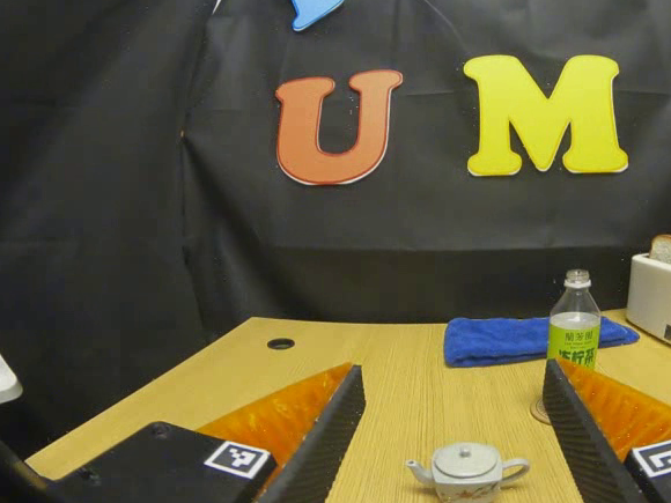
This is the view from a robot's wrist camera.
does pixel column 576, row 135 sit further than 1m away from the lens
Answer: No.
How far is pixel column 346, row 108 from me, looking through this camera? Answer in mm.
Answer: 776mm.
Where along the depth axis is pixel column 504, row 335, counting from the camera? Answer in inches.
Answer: 21.5in.
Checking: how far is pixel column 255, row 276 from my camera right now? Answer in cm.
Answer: 88.2cm.
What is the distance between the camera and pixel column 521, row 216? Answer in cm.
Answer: 63.4cm.
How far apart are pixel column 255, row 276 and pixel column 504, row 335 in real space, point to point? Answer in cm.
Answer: 58.0cm.
